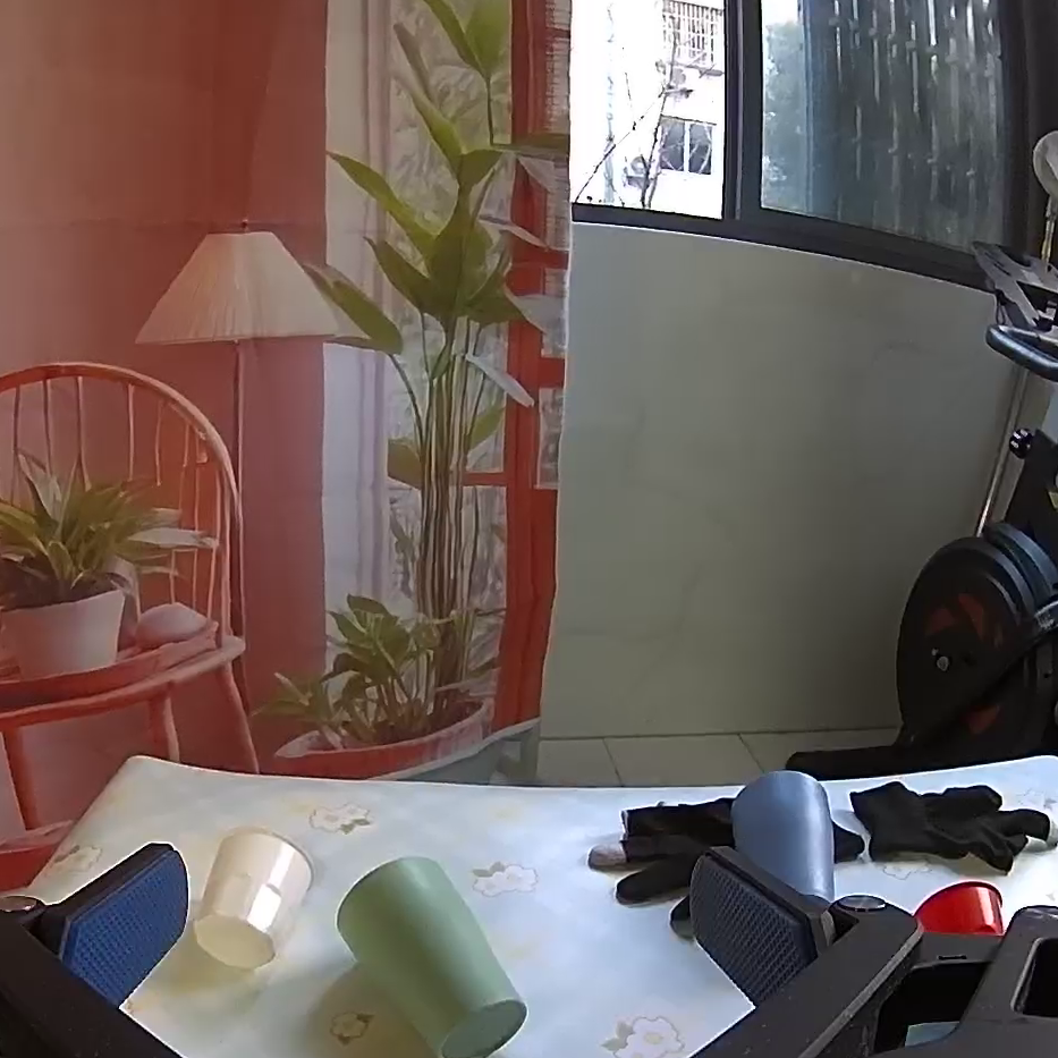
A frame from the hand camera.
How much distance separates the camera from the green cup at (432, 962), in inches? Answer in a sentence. Measured from the camera, the green cup at (432, 962) is 16.0 inches away.
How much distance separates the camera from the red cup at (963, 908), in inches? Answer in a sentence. Measured from the camera, the red cup at (963, 908) is 16.6 inches away.
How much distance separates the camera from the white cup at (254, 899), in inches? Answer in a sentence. Measured from the camera, the white cup at (254, 899) is 17.9 inches away.
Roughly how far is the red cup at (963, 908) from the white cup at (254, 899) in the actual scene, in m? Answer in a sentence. A straight line from the red cup at (963, 908) to the white cup at (254, 899) would be 0.419 metres long.
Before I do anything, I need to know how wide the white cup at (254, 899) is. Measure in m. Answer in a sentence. The span of the white cup at (254, 899) from edge to edge is 0.053 metres.
